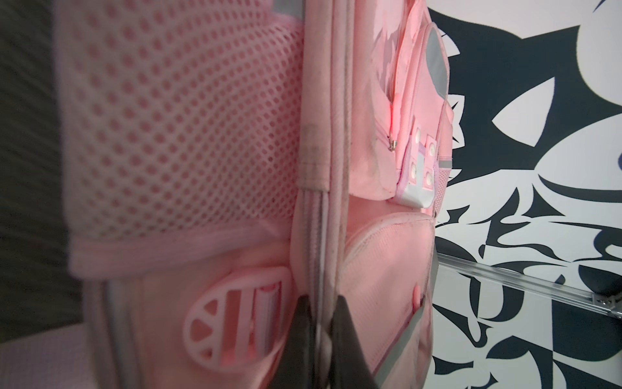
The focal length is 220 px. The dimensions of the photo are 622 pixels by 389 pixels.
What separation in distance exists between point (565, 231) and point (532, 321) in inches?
13.02

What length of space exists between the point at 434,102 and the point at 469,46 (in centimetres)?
14.0

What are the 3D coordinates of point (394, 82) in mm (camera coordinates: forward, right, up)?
(153, 54, 69)

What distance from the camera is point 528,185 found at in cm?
42.7

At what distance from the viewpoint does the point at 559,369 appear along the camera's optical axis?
0.571m

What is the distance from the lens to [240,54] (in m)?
0.060

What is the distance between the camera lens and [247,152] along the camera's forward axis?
0.068 metres

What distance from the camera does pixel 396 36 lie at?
0.150 meters

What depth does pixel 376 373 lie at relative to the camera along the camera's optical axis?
0.560 feet

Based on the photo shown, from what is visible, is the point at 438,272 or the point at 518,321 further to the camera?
the point at 438,272

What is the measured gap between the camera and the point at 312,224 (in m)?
0.072

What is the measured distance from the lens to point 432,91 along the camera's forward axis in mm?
218

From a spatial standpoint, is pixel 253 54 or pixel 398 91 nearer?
pixel 253 54

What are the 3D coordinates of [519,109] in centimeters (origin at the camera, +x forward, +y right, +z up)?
(33.2, 31.0, 11.1)

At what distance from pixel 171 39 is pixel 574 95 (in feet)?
1.507

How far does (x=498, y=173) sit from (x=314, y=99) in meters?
0.516
